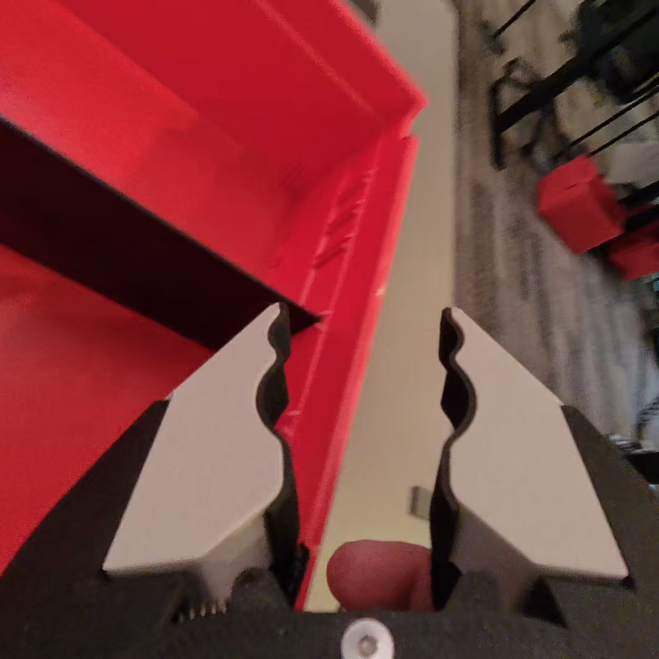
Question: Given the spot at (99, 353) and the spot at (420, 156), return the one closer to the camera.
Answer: The spot at (99, 353), I think.

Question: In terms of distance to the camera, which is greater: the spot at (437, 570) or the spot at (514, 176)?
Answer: I'd go with the spot at (514, 176).

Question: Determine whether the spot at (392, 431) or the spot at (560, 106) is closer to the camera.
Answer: The spot at (392, 431) is in front.

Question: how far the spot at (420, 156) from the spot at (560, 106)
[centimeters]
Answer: approx 354.9 centimeters

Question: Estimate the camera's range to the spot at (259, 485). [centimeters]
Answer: The depth is 7.3 centimeters.

